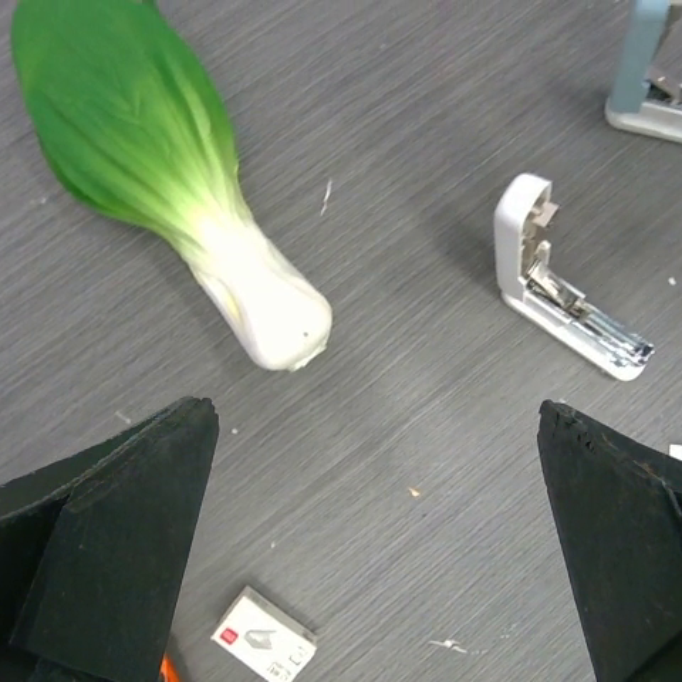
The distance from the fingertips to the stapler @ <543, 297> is 22 cm.
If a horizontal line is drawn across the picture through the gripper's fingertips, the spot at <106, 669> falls below it.
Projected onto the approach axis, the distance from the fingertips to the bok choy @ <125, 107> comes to 20 cm.
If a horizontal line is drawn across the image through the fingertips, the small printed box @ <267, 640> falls below it.
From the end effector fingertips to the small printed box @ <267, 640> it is 23 cm.
